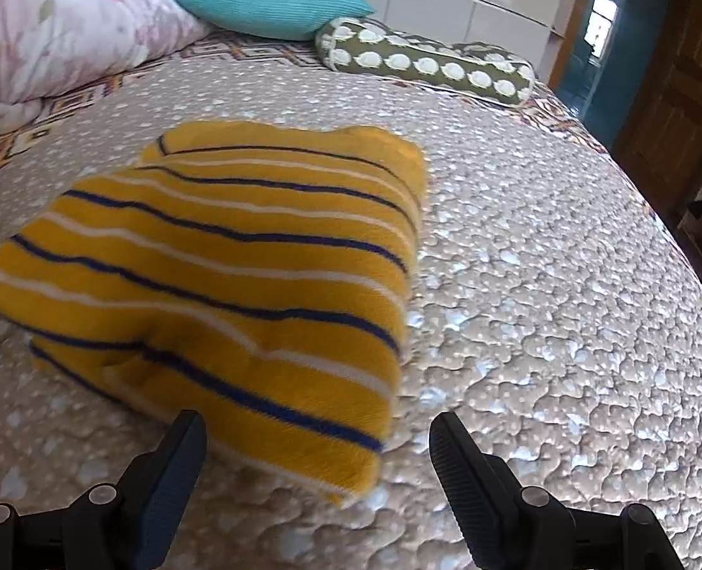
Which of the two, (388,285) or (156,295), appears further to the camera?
(388,285)

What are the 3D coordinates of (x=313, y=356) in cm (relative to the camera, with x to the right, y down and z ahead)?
(-1.4, 2.6, 14.0)

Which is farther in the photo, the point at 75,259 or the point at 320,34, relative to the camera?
the point at 320,34

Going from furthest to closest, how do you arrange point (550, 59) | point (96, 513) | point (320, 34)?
point (550, 59) → point (320, 34) → point (96, 513)

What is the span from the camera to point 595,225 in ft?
1.281

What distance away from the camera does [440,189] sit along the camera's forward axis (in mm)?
355

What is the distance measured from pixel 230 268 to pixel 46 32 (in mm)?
518

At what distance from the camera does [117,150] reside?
33.0cm

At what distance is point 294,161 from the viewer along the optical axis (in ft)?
0.748

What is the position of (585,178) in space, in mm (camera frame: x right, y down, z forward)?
(354, -164, 500)

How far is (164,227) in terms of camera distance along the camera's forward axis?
0.578ft

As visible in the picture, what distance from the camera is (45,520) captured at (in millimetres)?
53

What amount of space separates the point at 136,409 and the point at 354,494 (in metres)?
0.114

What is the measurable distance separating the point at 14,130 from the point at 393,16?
190.5 cm

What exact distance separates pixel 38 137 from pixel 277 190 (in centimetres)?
40.1

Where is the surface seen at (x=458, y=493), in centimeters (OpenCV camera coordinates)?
(2.9, 5.3, 8.8)

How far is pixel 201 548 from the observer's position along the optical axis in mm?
123

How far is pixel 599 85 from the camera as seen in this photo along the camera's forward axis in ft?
7.812

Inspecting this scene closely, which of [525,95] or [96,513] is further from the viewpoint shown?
[525,95]

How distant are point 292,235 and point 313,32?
2.288ft

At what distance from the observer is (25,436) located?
132mm

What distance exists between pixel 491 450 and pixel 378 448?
8.2 cm

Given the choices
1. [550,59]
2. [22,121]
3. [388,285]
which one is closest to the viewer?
[388,285]
